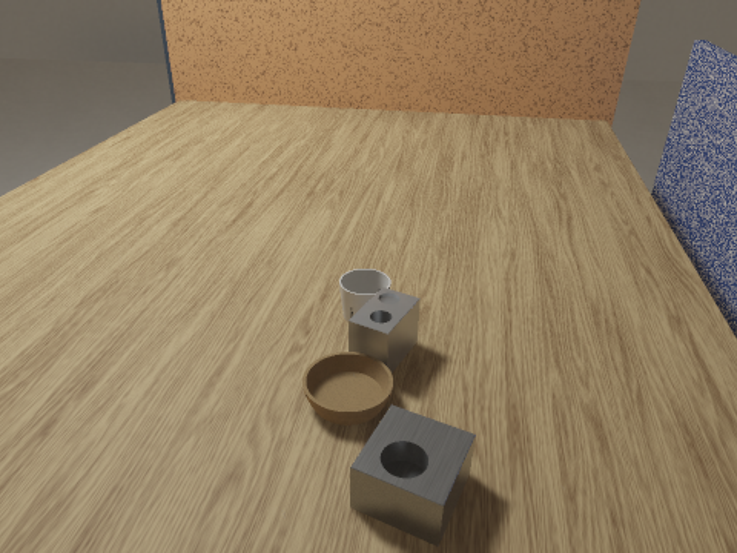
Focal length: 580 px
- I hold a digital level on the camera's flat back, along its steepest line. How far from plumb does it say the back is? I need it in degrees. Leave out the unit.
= 30
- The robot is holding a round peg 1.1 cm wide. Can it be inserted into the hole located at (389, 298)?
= Yes
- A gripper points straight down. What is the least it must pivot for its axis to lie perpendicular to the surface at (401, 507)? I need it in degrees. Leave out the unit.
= 90
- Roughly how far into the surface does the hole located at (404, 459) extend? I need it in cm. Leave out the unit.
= 2.0
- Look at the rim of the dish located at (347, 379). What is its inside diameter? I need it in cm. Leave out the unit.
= 7.3
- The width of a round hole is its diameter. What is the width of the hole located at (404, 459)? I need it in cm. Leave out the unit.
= 3.4
